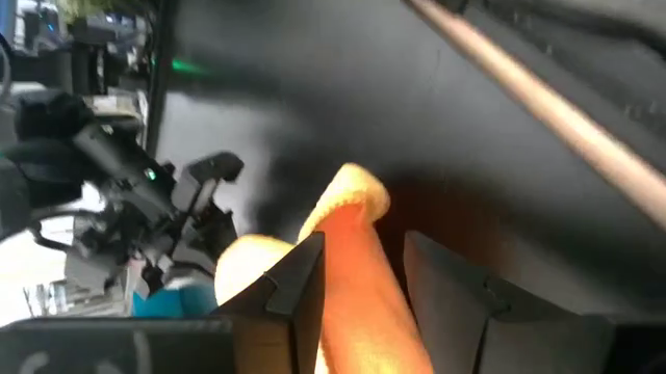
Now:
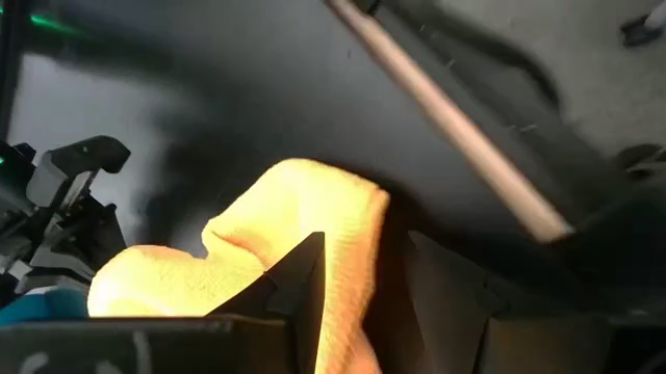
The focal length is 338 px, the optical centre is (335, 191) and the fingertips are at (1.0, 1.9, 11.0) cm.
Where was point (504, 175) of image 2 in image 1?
[616, 158]
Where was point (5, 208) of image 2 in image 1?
[157, 213]
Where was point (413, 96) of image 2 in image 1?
[505, 86]
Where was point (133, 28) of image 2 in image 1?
[245, 61]
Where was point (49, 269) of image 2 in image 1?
[185, 264]
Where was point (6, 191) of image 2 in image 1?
[157, 200]
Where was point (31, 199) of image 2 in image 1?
[174, 204]
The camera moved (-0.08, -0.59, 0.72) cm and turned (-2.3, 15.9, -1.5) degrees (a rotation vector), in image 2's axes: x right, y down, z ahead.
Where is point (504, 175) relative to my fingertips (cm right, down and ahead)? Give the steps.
In image 1: (616, 158)
Lens distortion: small
With the camera's turn undone = (616, 158) rotated by (2.3, -15.9, 1.5) degrees = (486, 156)
Disparity in y = 156 - 175 = -19 px
Pixels from centre = 156 - 191 = -35 px
Depth = (focal length × move down - pixels from centre × move ahead) / disparity = (338 × (-0.59) - (-35) × 0.72) / (-19) = (-199.42 - (-25.2)) / (-19) = -174.22 / (-19) = 9.2 cm
Right of the camera = (x - centre x) × depth / focal length = (504 - 335) × 9.2 / 338 = 4.6 cm
Down from the camera = (y - centre y) × depth / focal length = (175 - 191) × 9.2 / 338 = -0.4 cm
From the fingertips = (right, down, depth) - fingertips = (4.6, -0.4, 9.2) - (1.0, 1.9, 11.0) = (3.6, -2.3, -1.8) cm
If I closed now, would that point be between the fingertips? no
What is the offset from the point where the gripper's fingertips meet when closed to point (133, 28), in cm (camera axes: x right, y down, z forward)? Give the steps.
In image 1: (245, 61)
Lens distortion: small
With the camera's turn undone = (245, 61) rotated by (2.3, -15.9, 1.5) degrees = (135, 24)
Disparity in y = 24 - 28 = -4 px, too small to triangulate
Depth ≈ 24.3 cm
Right of the camera ≈ -14.7 cm
Down from the camera ≈ -11.9 cm
From the fingertips = (right, down, depth) - fingertips = (-14.7, -11.9, 24.3) - (1.0, 1.9, 11.0) = (-15.7, -13.8, 13.3) cm
If I closed now, would that point be between the fingertips? no
